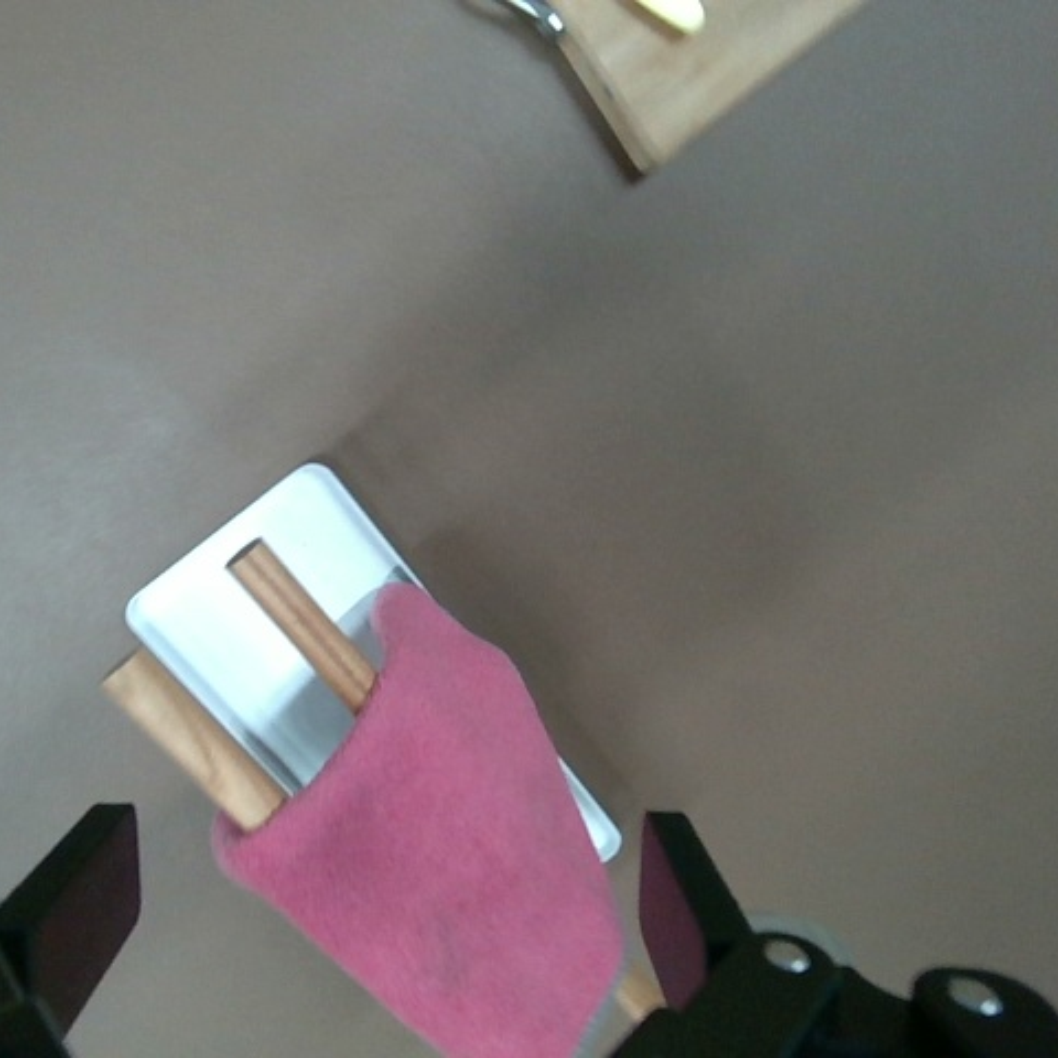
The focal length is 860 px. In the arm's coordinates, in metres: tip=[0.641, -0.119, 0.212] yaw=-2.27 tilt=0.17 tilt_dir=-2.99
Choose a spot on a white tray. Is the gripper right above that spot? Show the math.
White tray: at (190, 616)
Spot straight below the gripper: (366, 660)
Gap right in the image ~ -0.071 m
Gap up in the image ~ -0.007 m, ignoring height (the point only appears above the landing spot because of the viewpoint)
Image right, in the arm's axes = (cos(yaw), sin(yaw)) = (cos(-2.27), sin(-2.27)) = (-0.644, -0.765)
Image up, in the arm's axes = (-sin(yaw), cos(yaw)) = (0.765, -0.644)
Move = gap right * image right + gap up * image up = -0.071 * (-0.644, -0.765) + (-0.007) * (0.765, -0.644) = (0.040, 0.059) m
Goal = tip + move = (0.641, -0.119) + (0.040, 0.059) = (0.681, -0.060) m
Length of the move = sqrt(0.040**2 + 0.059**2) = 0.071 m
Lined up (within 0.02 m)? 0.071 >= 0.02, so no
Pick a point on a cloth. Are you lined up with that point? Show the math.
Cloth: at (435, 865)
Spot straight below the gripper: (366, 660)
Gap right in the image ~ 0.018 m
Gap up in the image ~ -0.063 m
Image right, in the arm's axes = (cos(yaw), sin(yaw)) = (cos(-2.27), sin(-2.27)) = (-0.644, -0.765)
Image up, in the arm's axes = (-sin(yaw), cos(yaw)) = (0.765, -0.644)
Move = gap right * image right + gap up * image up = 0.018 * (-0.644, -0.765) + (-0.063) * (0.765, -0.644) = (-0.060, 0.027) m
Goal = tip + move = (0.641, -0.119) + (-0.060, 0.027) = (0.581, -0.092) m
Length of the move = sqrt((-0.060)**2 + 0.027**2) = 0.066 m
Lined up (within 0.02 m)? 0.066 >= 0.02, so no
